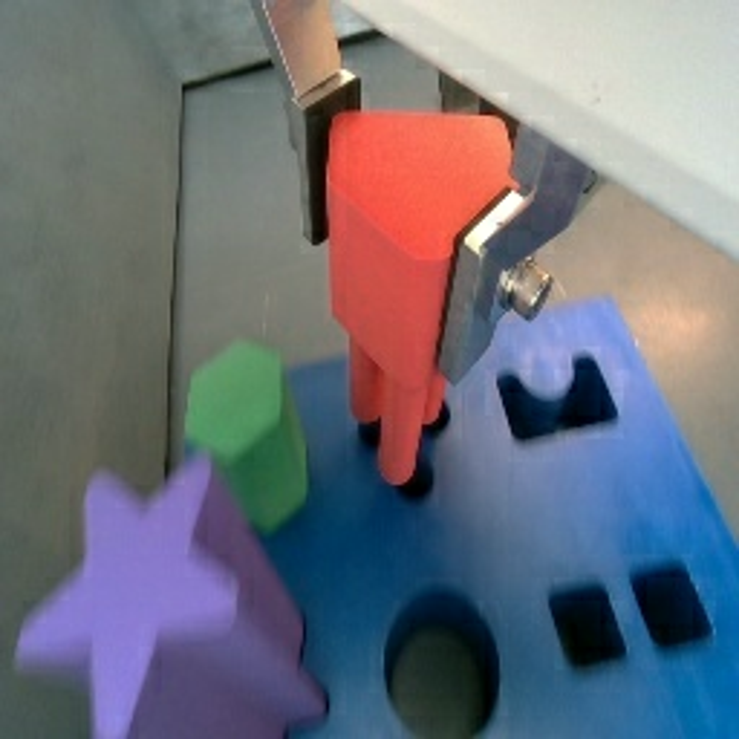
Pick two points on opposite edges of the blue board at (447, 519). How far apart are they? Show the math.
Actual span ~ 17.7 cm
Endpoints: (295, 519), (720, 519)
Span in the image = 720 - 295 = 425 px
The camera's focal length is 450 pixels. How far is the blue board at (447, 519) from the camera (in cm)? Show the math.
Depth = focal length * actual span / span in the image = 450 * 17.7 / 425 = 18.7 cm
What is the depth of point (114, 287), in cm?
30.2
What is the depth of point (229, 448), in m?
0.162
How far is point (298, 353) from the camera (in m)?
0.310
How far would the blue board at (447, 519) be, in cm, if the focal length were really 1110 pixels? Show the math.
Depth = focal length * actual span / span in the image = 1110 * 17.7 / 425 = 46.2 cm
